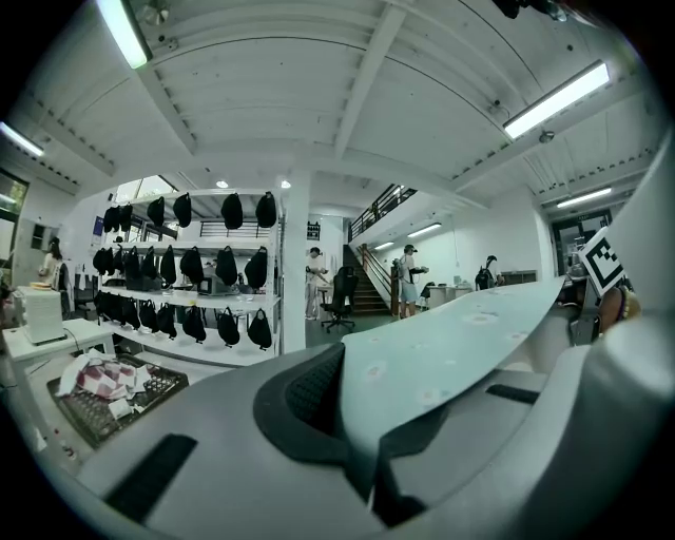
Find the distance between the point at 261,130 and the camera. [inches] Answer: ~53.5 in.
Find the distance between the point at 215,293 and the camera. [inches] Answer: ~45.5 in.
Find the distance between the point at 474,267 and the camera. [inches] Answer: ~114.9 in.
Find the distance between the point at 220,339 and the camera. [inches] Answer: ~46.2 in.
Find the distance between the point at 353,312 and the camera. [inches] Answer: ~151.7 in.
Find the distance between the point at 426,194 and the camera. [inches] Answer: ~108.5 in.
